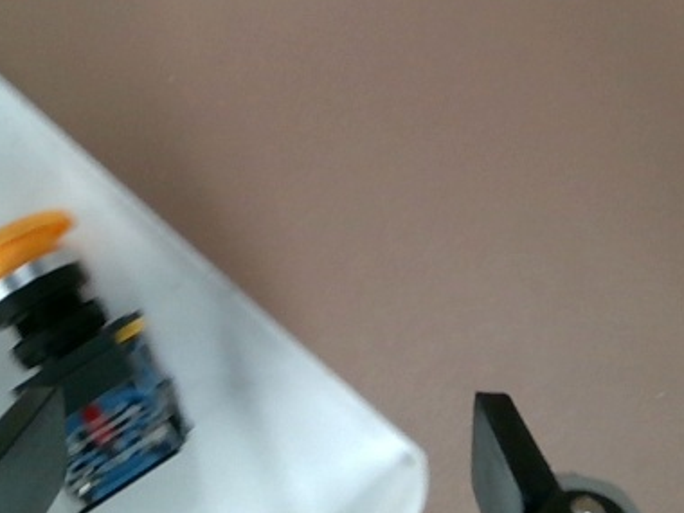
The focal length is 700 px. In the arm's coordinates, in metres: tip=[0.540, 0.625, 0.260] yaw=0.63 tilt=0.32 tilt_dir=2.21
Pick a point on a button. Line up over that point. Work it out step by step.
Button: pixel (65, 342)
Spot straight below the gripper: (285, 384)
Gap right in the picture ≈ -0.060 m
Gap up in the picture ≈ 0.015 m
Picture right, in the arm's axes = (cos(yaw), sin(yaw)) = (cos(0.63), sin(0.63)) = (0.808, 0.589)
Picture up, in the arm's axes = (-sin(yaw), cos(yaw)) = (-0.589, 0.808)
Move = gap right × picture right + gap up × picture up = -0.060 × (0.808, 0.589) + 0.015 × (-0.589, 0.808) = (-0.057, -0.023) m
Goal = tip + move = (0.540, 0.625) + (-0.057, -0.023) = (0.483, 0.602) m
Distance to move = √((-0.057)² + (-0.023)²) = 0.061 m
Lined up before moving (within 0.02 m)? 0.061 ≥ 0.02, so no
